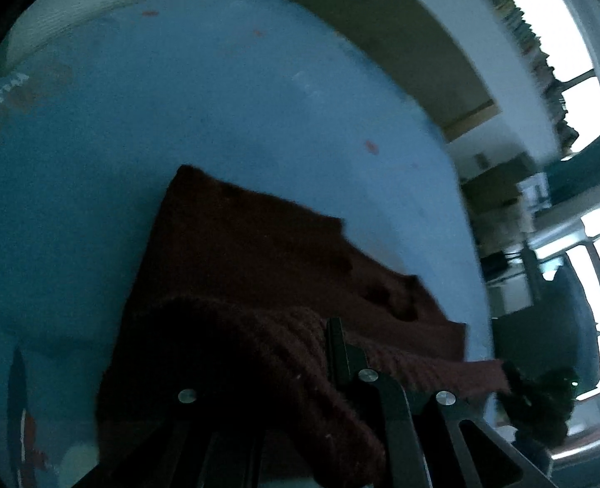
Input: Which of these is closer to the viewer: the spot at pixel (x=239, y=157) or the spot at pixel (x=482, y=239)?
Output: The spot at pixel (x=239, y=157).
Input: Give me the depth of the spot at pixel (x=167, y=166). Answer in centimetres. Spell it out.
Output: Twenty-four centimetres.
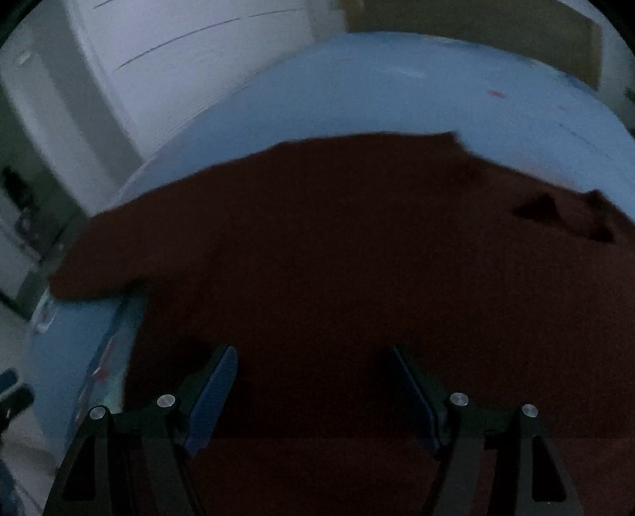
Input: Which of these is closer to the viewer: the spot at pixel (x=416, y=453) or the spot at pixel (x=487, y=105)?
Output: The spot at pixel (x=416, y=453).
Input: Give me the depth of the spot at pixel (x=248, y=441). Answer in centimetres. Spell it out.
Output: Ten centimetres.
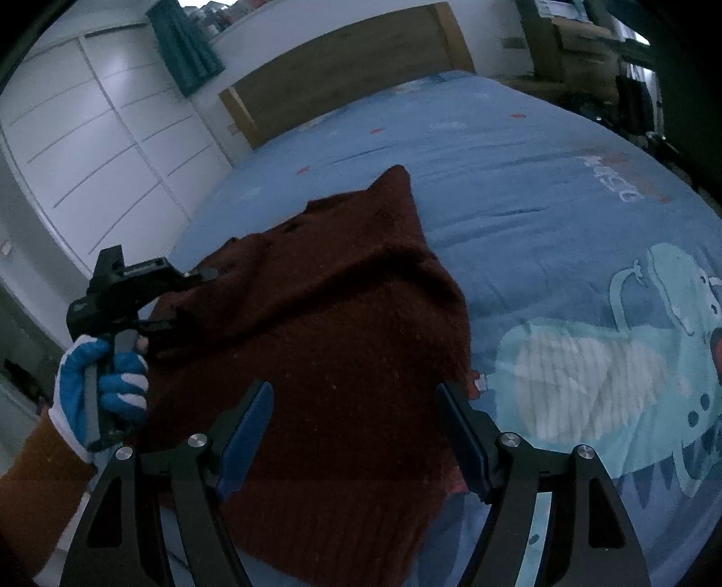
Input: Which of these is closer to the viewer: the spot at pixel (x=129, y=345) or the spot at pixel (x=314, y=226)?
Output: The spot at pixel (x=129, y=345).
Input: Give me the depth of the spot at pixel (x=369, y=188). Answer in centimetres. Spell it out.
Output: Thirty-five centimetres.
